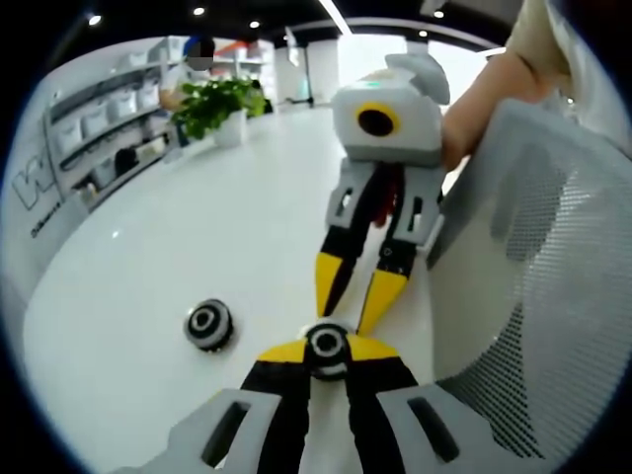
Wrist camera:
estimated depth of pixel column 304, row 128 - 29 in.
camera depth of pixel column 287, row 237 - 9 in.
pixel column 287, row 237 distance from pixel column 405, row 242 - 6 in.
pixel column 405, row 242 range from camera - 5 in.
